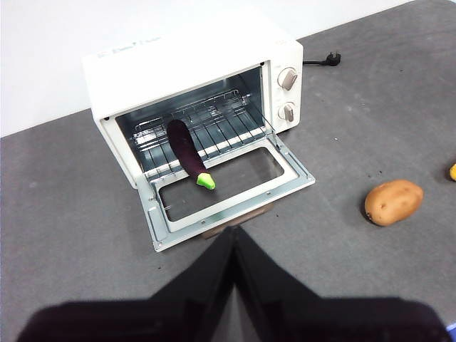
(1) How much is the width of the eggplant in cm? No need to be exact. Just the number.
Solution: 3
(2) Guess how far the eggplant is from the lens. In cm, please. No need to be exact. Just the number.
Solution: 55
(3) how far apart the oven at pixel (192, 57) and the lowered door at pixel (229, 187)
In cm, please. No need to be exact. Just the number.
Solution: 25
